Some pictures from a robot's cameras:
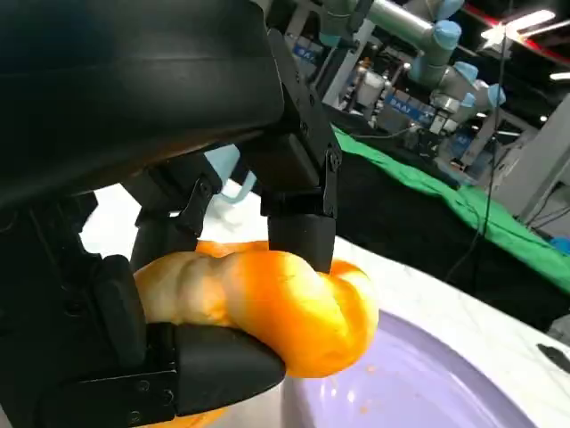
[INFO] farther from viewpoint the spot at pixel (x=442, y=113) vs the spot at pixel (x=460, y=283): the spot at pixel (x=442, y=113)
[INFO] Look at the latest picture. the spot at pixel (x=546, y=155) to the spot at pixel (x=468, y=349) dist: 1323 millimeters
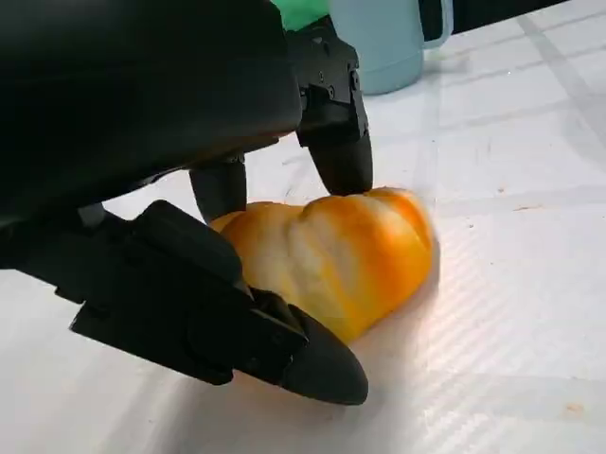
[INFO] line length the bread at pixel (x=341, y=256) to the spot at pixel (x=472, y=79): 257 millimeters
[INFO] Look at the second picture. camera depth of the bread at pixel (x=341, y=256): 131 millimeters
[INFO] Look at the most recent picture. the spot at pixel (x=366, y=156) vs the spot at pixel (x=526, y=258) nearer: the spot at pixel (x=526, y=258)
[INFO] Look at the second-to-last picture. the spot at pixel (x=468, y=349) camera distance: 377 millimeters
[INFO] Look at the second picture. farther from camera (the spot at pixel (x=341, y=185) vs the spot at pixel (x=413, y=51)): the spot at pixel (x=413, y=51)
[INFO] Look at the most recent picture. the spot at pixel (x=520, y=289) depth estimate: 133 millimeters
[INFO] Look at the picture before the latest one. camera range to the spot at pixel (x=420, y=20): 1018 millimeters
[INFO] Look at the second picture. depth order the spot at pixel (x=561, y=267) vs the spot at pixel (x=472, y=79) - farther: the spot at pixel (x=472, y=79)
